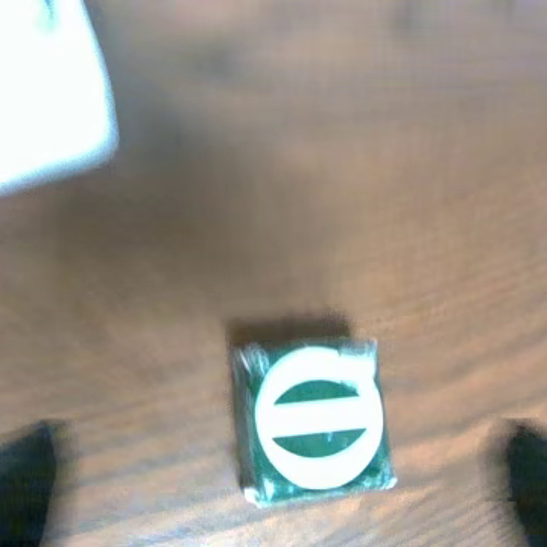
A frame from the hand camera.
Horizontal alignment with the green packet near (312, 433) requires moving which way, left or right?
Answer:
right
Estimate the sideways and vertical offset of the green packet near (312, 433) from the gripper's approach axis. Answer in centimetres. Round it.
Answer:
right 2, down 8
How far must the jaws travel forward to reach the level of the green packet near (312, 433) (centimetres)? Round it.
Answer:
8
